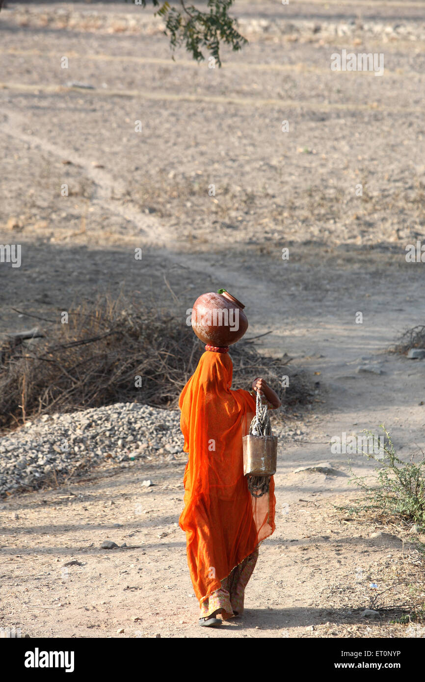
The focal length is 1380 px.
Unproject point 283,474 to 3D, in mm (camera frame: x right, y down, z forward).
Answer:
(491, 923, 9539)

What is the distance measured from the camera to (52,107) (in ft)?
112

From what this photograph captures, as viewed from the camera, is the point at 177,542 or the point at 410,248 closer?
the point at 177,542

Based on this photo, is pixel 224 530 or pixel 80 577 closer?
pixel 224 530

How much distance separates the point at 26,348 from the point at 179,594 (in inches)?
257

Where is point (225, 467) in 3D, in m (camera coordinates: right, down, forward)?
(0.05, 0.52, 5.59)

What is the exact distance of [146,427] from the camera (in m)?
10.6

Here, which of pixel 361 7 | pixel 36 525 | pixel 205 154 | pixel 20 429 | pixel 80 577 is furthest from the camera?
pixel 361 7

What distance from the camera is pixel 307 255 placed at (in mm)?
20141

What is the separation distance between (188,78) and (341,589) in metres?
34.4

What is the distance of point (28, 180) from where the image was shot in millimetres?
25469

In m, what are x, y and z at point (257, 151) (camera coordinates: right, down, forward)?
(0.92, -3.88, 28.19)

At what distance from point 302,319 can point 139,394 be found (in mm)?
4490

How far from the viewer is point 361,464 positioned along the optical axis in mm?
9625

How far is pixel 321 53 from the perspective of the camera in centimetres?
4569

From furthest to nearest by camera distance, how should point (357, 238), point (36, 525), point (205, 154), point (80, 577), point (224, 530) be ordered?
point (205, 154) → point (357, 238) → point (36, 525) → point (80, 577) → point (224, 530)

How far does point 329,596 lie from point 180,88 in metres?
32.3

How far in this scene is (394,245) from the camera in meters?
20.7

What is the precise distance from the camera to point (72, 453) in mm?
10156

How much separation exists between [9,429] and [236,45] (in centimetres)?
613

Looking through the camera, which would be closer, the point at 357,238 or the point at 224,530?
the point at 224,530

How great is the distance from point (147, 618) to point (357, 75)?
3512cm

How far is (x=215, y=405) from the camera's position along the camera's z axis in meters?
5.54
